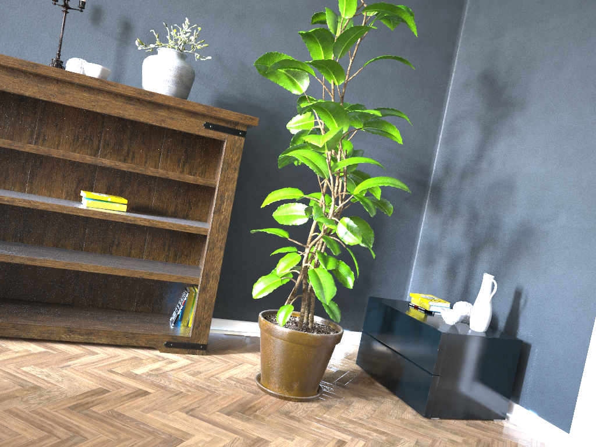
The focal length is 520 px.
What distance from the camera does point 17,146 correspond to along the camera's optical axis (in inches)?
84.7

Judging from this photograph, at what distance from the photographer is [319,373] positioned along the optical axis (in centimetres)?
218

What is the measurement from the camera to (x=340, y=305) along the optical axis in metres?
3.22

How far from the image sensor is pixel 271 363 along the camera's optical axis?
2.16 metres

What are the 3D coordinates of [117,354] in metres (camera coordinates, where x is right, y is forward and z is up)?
(-0.81, 2.31, -0.55)

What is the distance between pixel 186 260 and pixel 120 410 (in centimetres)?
112

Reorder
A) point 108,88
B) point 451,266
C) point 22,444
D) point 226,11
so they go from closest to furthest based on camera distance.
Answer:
point 22,444 → point 108,88 → point 226,11 → point 451,266

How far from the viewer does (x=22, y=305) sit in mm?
2451

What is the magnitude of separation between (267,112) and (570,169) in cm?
157

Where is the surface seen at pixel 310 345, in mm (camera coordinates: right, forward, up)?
(51, 2092, -461)

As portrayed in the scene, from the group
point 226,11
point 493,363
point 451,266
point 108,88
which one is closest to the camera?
point 108,88

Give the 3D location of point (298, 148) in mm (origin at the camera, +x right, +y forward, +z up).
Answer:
(1, 2275, 369)

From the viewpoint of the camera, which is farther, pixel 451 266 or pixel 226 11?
pixel 451 266

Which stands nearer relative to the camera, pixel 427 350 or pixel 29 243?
pixel 427 350

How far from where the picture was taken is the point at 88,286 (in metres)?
2.64

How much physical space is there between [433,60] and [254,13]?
1.18 meters

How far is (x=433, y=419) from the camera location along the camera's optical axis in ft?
7.37

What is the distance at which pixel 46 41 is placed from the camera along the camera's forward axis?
2485 mm

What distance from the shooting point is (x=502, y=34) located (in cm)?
293

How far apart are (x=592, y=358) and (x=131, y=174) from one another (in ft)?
7.44

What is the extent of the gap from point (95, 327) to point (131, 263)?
0.35 metres

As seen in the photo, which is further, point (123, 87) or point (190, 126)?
point (190, 126)

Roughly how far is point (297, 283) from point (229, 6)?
1585mm
